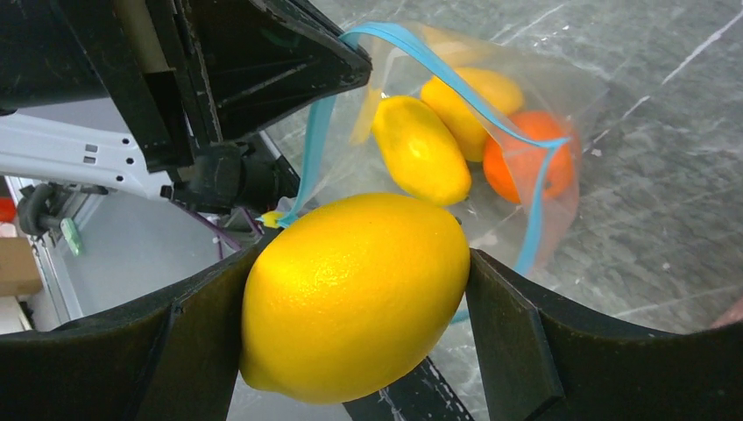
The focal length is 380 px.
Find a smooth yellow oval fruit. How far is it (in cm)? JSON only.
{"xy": [354, 289], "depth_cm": 10.6}
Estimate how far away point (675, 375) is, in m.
0.048
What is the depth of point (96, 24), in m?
0.092
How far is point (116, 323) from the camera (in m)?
0.076
